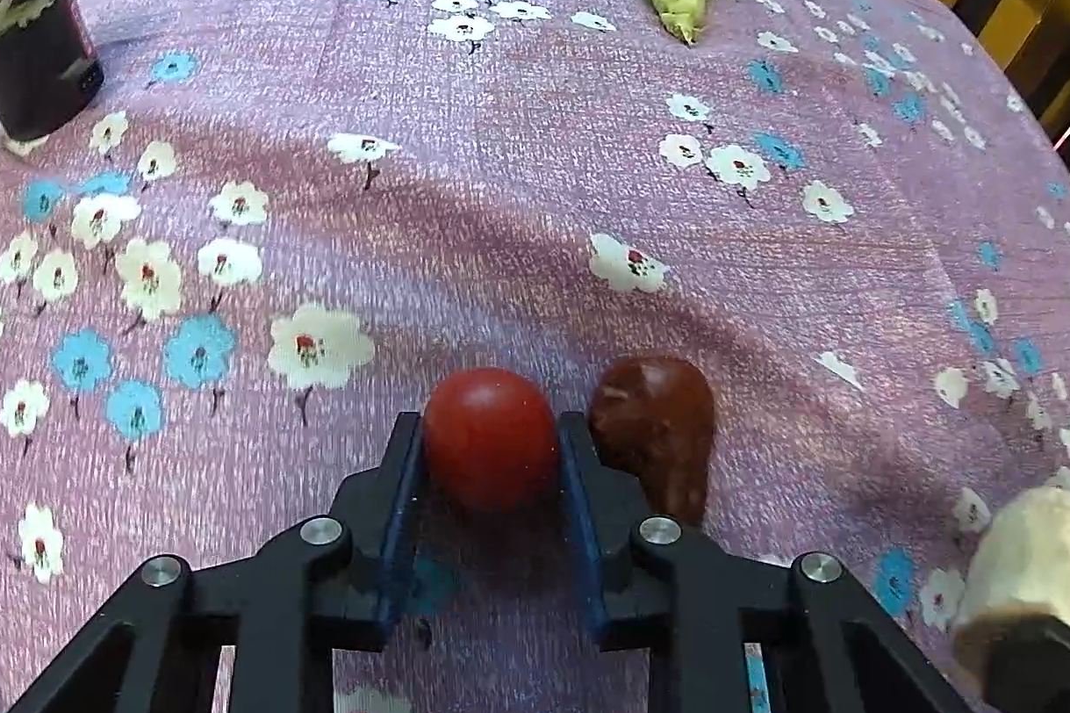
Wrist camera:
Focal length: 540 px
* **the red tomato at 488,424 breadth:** 3 cm
